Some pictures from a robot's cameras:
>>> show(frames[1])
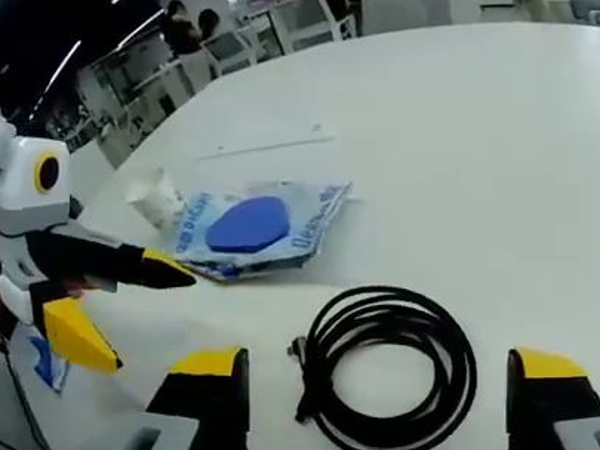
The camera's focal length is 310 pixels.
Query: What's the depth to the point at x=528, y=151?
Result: 0.263 m
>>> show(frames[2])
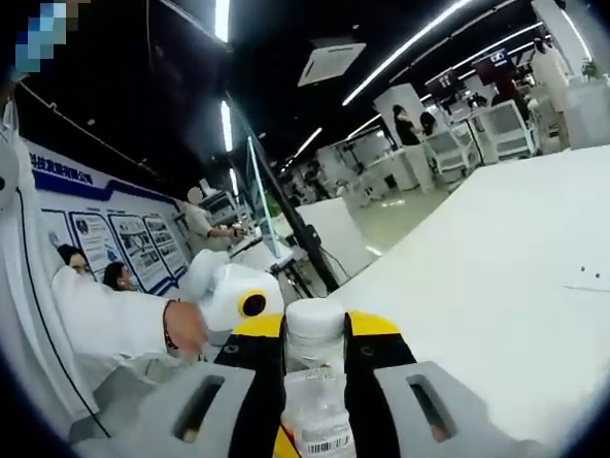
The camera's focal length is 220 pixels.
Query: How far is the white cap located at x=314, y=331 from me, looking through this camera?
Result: 0.103 m
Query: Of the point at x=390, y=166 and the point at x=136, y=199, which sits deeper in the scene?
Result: The point at x=390, y=166
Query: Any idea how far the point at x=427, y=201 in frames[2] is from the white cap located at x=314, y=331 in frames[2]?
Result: 3.274 m
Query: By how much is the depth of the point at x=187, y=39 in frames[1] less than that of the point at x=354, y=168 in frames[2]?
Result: 1.995 m
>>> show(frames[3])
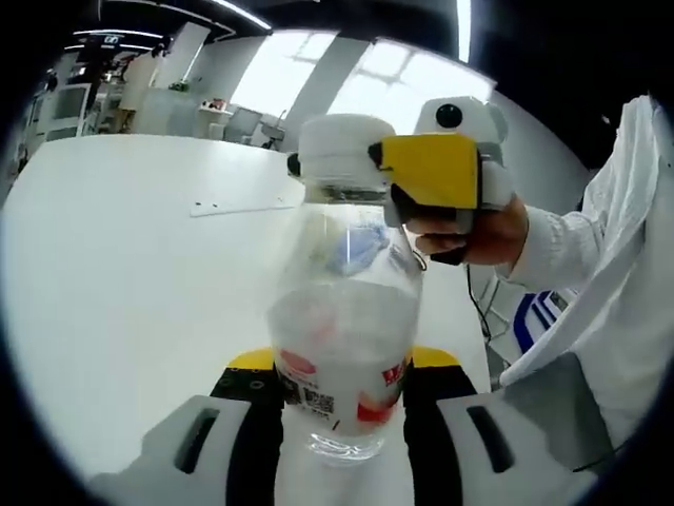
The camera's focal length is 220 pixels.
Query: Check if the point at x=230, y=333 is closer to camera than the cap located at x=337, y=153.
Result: No
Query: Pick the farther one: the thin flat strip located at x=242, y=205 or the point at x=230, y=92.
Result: The point at x=230, y=92
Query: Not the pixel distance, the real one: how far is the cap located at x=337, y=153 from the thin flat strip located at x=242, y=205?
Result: 0.411 m
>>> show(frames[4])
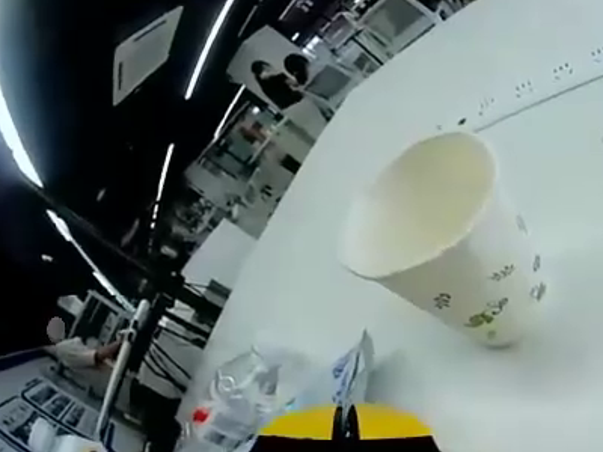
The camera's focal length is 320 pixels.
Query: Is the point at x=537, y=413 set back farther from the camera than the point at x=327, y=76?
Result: No
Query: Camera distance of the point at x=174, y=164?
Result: 5.231 m
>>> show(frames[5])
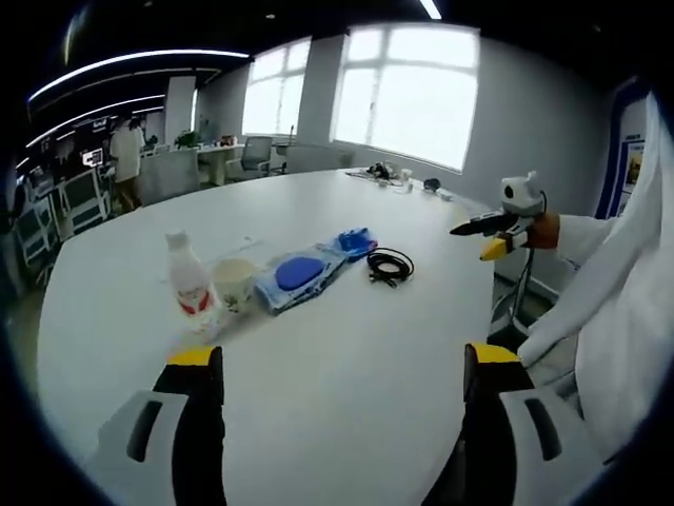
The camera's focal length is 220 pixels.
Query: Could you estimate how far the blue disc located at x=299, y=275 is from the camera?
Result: 0.430 m
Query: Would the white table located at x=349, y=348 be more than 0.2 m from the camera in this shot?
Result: Yes
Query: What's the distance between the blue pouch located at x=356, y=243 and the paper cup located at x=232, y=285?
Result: 0.360 m
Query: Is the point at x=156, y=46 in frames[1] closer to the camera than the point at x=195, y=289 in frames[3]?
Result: No
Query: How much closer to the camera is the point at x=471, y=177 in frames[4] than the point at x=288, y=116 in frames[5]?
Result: 2.929 m
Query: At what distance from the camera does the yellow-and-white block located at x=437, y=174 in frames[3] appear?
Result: 0.057 m
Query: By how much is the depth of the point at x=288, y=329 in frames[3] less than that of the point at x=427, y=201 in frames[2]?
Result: 2.751 m
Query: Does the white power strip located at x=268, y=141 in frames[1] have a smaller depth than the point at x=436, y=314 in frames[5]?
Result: No
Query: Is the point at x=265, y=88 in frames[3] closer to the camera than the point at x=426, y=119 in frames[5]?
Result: No
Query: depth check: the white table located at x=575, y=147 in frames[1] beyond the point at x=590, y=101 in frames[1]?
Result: No
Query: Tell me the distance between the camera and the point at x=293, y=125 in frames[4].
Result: 4.034 m
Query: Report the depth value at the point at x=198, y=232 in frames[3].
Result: 0.273 m
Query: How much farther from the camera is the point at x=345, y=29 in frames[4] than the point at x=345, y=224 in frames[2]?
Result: 0.934 m
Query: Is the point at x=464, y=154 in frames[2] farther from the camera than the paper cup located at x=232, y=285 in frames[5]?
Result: Yes
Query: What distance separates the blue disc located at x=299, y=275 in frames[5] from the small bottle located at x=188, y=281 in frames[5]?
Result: 0.232 m
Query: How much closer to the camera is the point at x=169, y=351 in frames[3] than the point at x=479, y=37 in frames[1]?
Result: 0.426 m
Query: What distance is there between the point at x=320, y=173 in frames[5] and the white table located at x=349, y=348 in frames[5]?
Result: 1.307 m
